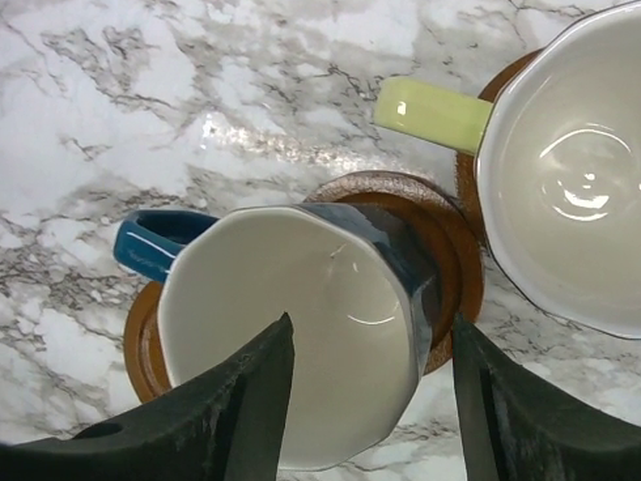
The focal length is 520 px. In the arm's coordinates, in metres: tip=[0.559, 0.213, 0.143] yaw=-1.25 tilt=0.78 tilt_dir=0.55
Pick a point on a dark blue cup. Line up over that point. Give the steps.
Dark blue cup: pixel (300, 326)
Going straight down, the gripper lands at: (432, 274)
Offset right in the picture ≈ -0.025 m
Offset up in the picture ≈ -0.001 m
Picture right, in the arm's axes = (cos(yaw), sin(yaw)) = (cos(-1.25), sin(-1.25)) = (0.315, -0.949)
Picture up, in the arm's axes = (-sin(yaw), cos(yaw)) = (0.949, 0.315)
Move = offset right · picture right + offset up · picture up = -0.025 · (0.315, -0.949) + (-0.001) · (0.949, 0.315) = (-0.009, 0.023) m
Target = tip + move = (0.559, 0.213) + (-0.009, 0.023) = (0.550, 0.236) m
Length of the move = √((-0.009)² + 0.023²) = 0.025 m
Already lined up (within 0.02 m)? 0.025 ≥ 0.02, so no
